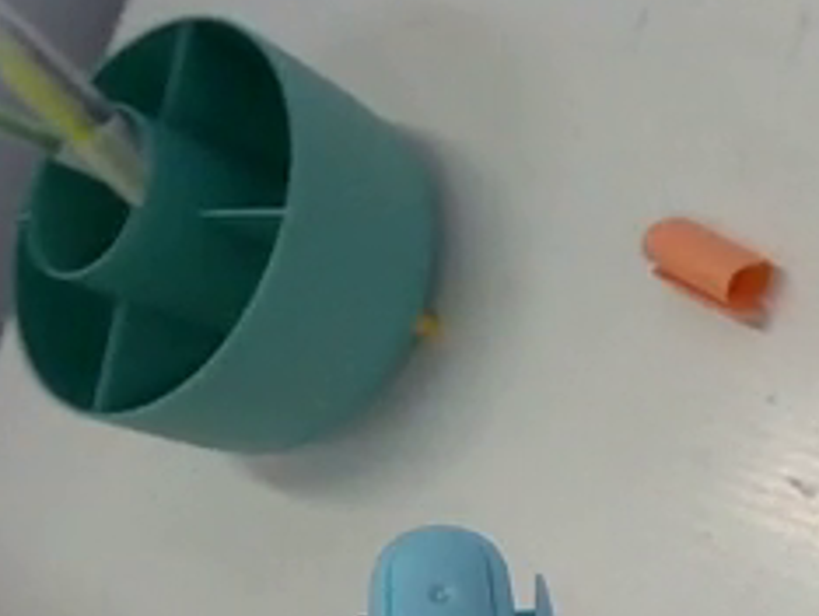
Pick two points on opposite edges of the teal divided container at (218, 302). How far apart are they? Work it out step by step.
Real size ≈ 13.1 cm
Edge pixels: (79, 172), (399, 359)
Apparent size = √((399 − 79)² + (359 − 172)²) = 371 px
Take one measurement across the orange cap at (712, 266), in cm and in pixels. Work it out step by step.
Real size ≈ 4.5 cm
Edge pixels: (645, 233), (767, 294)
Apparent size = √((767 − 645)² + (294 − 233)²) = 136 px
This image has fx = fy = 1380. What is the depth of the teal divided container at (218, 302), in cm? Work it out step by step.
Depth = focal length × real size ÷ apparent size = 1380 × 13.1 ÷ 371 = 48.7 cm
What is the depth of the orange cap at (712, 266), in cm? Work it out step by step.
Depth = focal length × real size ÷ apparent size = 1380 × 4.5 ÷ 136 = 45.7 cm
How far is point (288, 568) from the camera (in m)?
0.54
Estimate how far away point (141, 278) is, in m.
0.47
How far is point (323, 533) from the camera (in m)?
0.54
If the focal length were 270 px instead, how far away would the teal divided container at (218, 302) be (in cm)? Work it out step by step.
Depth = focal length × real size ÷ apparent size = 270 × 13.1 ÷ 371 = 9.5 cm
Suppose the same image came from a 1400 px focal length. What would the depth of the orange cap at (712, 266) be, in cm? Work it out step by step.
Depth = focal length × real size ÷ apparent size = 1400 × 4.5 ÷ 136 = 46.3 cm
